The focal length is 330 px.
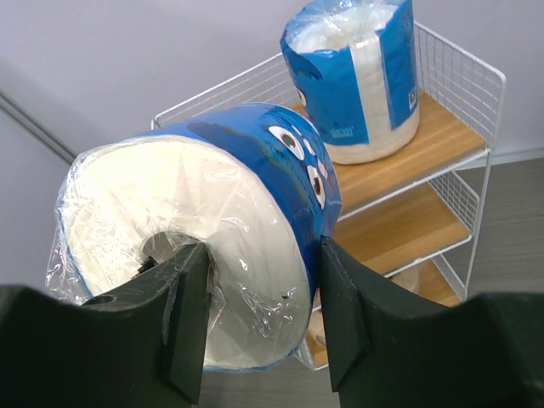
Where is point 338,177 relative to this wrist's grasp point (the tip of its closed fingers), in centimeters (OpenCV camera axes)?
(6.8, -4.4, 18.0)

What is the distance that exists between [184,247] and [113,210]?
0.029m

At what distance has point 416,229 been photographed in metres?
0.439

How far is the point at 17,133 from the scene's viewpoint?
79.0 cm

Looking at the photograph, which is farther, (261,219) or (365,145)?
(365,145)

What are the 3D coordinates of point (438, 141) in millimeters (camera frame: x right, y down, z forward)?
(155, -58, 310)

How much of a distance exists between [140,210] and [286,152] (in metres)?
0.060

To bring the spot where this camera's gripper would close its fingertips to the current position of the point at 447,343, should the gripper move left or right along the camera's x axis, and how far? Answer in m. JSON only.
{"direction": "right", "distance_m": 0.026}

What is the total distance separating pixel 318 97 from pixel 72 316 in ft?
0.865

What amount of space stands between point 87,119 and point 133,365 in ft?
2.912

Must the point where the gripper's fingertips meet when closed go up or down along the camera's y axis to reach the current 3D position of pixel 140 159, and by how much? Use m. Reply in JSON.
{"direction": "up", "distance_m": 0.033}

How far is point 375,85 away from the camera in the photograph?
0.862ft

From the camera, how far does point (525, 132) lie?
69.2 centimetres

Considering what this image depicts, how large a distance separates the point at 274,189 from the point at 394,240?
37.1cm

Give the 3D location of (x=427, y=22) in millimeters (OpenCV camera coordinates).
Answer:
(255, -299, 543)

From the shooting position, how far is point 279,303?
11.9 cm

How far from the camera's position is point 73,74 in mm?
704

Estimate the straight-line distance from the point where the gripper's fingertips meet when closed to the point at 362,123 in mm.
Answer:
179

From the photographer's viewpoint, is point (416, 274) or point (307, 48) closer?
point (307, 48)

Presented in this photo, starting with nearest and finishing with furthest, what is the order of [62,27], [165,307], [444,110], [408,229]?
[165,307] → [444,110] → [408,229] → [62,27]

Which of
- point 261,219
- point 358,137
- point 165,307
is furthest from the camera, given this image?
point 358,137

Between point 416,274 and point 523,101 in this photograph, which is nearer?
point 416,274

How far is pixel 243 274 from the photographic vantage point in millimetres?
118

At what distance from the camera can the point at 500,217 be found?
0.656m

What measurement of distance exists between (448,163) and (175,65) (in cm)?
56.0

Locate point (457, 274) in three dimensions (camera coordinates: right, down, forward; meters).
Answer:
(0.349, 0.135, 0.625)

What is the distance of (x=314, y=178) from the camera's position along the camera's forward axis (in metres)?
0.151
